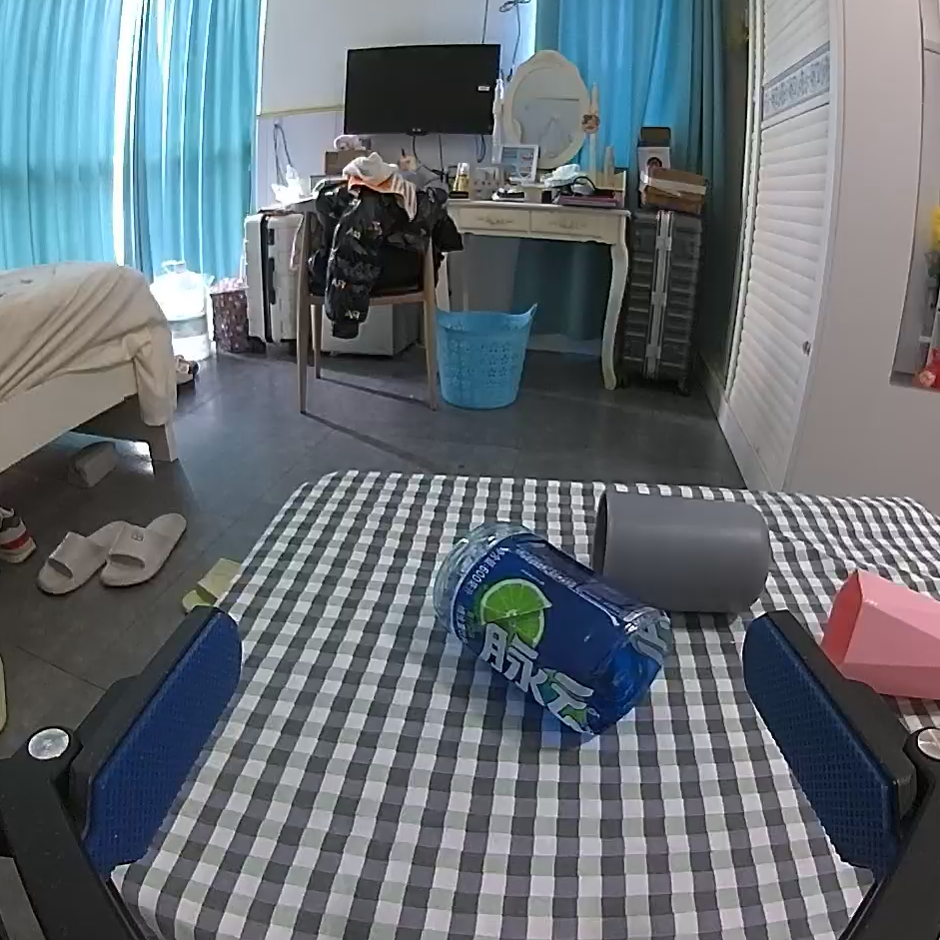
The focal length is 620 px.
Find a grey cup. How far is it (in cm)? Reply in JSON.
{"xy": [683, 552], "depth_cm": 33.2}
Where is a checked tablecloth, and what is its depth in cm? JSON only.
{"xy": [414, 835], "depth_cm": 21.6}
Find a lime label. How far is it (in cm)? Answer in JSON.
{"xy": [553, 635], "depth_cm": 26.3}
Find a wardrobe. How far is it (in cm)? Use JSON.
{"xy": [813, 206], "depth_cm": 117.5}
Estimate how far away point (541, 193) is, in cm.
228.9
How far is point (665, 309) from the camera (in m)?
2.273
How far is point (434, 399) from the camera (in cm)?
215.8
